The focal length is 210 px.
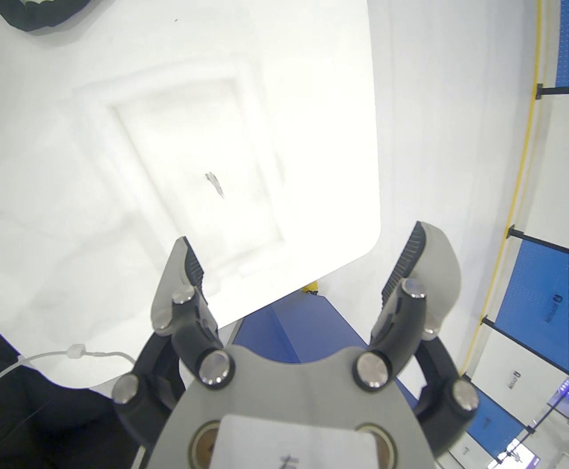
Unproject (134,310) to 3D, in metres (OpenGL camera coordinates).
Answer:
(-0.213, -0.114, -0.276)

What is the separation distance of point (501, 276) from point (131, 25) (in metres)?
3.82

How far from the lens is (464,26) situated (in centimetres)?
122.1

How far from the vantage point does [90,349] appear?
26.0cm

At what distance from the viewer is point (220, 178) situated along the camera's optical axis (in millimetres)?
278

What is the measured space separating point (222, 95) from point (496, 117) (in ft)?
7.86

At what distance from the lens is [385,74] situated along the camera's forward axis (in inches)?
43.86

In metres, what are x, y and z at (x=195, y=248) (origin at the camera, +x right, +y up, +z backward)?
(-0.131, -0.029, -0.289)

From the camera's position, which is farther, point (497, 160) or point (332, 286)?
point (497, 160)

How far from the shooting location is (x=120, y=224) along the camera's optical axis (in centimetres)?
24.2

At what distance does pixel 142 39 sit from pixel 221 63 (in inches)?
3.28

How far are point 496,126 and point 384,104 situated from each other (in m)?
1.33

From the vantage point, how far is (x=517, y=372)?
2476 millimetres

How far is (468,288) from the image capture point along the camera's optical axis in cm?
253.0

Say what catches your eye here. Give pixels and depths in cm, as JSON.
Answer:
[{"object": "key", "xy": [216, 182], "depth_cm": 27.7}]

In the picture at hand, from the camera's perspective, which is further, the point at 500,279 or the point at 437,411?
the point at 500,279

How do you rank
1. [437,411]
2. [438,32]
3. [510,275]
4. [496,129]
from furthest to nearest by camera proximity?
1. [510,275]
2. [496,129]
3. [438,32]
4. [437,411]

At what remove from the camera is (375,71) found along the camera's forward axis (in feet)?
3.55
